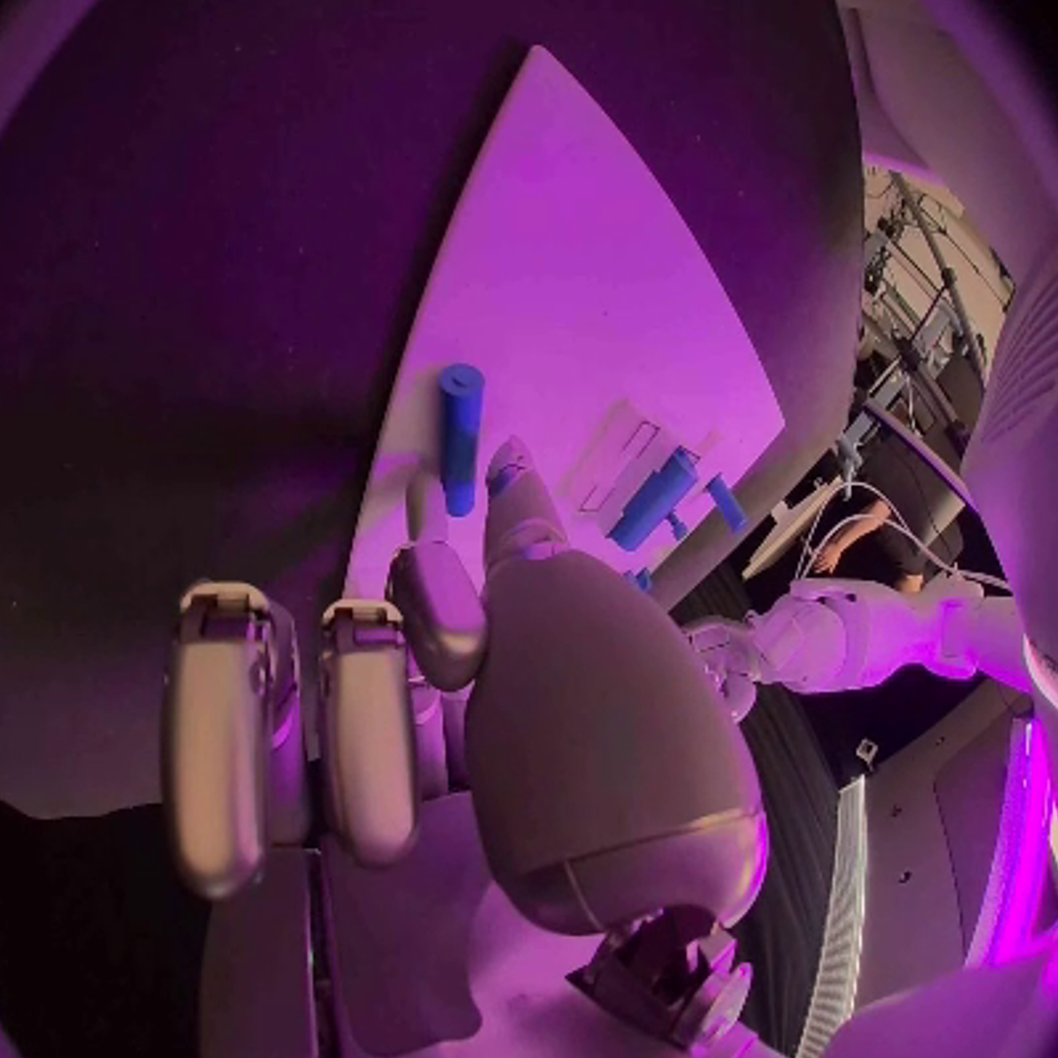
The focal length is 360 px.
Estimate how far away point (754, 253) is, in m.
0.12
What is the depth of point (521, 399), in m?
0.13
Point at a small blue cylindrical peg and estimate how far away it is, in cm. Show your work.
Pixel: (460, 433)
Edges: (461, 364), (461, 515)
Size in pixels = 515 − 364 = 151 px
Physical size ≈ 5.0 cm
Depth = focal length × physical size / size in pixels = 360 × 5.0 / 151 = 11.9 cm
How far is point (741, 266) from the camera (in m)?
0.13
